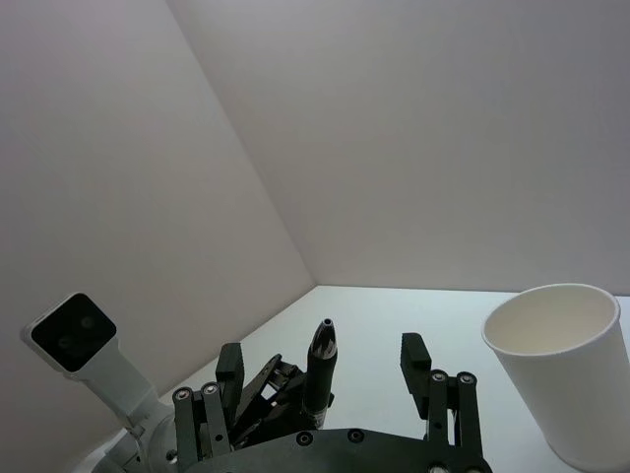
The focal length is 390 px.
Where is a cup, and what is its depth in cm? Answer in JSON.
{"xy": [561, 365], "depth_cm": 23.8}
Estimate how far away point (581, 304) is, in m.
0.287
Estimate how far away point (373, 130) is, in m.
0.585
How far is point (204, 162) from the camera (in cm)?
87.5
